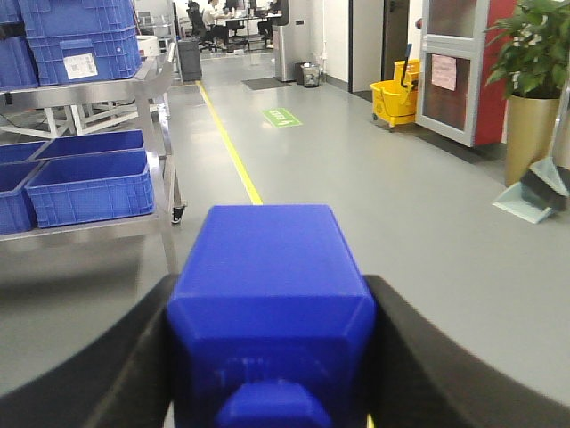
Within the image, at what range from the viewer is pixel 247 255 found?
0.11m

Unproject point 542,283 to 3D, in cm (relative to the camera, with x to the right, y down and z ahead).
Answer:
(105.6, 35.2, 176.6)

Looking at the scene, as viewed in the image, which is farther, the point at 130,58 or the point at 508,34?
the point at 508,34

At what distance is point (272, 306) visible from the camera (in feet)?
0.30

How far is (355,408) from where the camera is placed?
0.09 metres

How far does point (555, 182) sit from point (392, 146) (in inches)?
48.87

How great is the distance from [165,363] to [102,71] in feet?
5.17

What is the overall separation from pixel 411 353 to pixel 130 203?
164.9cm

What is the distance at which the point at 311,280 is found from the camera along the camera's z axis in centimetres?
9.8

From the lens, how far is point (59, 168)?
1.82m

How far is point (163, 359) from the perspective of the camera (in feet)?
0.30

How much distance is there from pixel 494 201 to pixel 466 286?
86.3 cm

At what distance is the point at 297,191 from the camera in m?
2.69

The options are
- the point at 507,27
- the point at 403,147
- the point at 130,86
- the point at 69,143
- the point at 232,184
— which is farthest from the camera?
the point at 403,147

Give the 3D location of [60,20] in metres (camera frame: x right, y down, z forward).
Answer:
(-0.689, -0.552, 1.410)

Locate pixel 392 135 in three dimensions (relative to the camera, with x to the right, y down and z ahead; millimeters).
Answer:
(939, -483, 3586)

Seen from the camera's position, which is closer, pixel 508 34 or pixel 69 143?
pixel 69 143

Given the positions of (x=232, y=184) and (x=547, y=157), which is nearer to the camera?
(x=547, y=157)

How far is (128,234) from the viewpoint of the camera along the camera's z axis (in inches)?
62.70

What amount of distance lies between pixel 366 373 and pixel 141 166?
1.88m

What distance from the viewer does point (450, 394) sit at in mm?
65

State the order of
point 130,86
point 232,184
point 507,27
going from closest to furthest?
point 130,86 < point 507,27 < point 232,184

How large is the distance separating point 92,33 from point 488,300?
5.557ft
